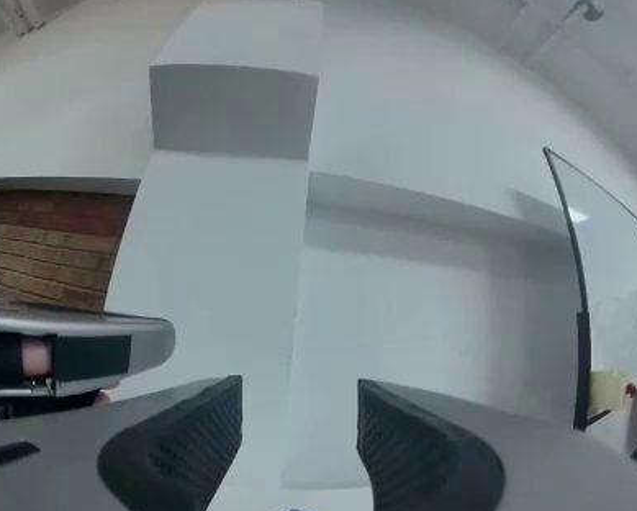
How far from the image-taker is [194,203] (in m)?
0.51

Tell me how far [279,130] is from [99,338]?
0.57 metres

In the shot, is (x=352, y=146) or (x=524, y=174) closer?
(x=352, y=146)

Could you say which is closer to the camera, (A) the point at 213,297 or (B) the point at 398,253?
(A) the point at 213,297

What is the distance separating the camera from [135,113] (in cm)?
60.5

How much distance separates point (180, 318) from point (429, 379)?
0.71 meters

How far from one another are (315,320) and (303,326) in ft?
0.12

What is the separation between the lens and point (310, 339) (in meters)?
0.65

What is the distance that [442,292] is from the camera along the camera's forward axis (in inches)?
30.27

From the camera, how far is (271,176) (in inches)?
21.97

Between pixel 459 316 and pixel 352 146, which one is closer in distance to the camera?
pixel 352 146

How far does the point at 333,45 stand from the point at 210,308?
43.30 inches

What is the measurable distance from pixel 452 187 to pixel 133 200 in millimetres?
997

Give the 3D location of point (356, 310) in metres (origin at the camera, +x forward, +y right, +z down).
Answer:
(0.701, 0.109, 0.159)

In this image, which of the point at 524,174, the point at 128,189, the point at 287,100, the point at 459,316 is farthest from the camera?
the point at 524,174

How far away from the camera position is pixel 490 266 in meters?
0.84

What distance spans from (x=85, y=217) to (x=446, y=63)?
1692 mm

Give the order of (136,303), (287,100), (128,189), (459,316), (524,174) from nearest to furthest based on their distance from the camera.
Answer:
1. (136,303)
2. (287,100)
3. (128,189)
4. (459,316)
5. (524,174)

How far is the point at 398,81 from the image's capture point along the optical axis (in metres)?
0.84

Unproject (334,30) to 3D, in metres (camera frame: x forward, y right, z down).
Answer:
(0.903, 0.091, -1.034)

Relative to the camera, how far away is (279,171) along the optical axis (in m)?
0.57

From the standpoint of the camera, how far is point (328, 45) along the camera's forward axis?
84.3 centimetres

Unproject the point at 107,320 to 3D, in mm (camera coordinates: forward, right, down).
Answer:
(89, -96, 30)
